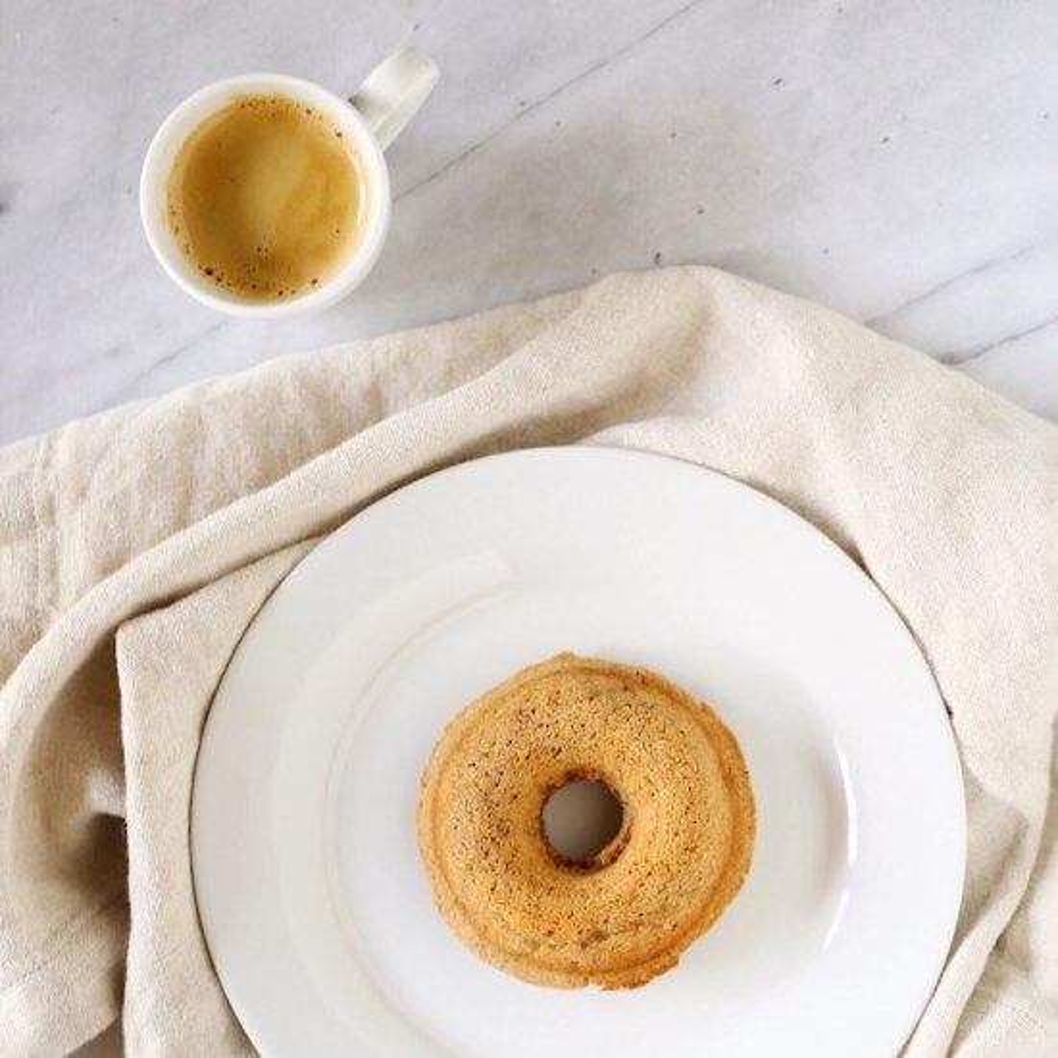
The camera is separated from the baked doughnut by 570 millimetres.
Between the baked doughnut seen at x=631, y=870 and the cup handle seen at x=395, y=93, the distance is 204 millimetres.
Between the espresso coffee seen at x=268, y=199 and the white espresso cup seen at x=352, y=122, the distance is 34 millimetres.
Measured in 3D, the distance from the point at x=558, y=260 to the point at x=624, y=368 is 38 millimetres.
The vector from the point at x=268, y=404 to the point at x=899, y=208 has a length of 175 millimetres.
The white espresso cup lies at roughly 569 millimetres from the camera.
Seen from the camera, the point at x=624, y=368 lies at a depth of 590 millimetres.
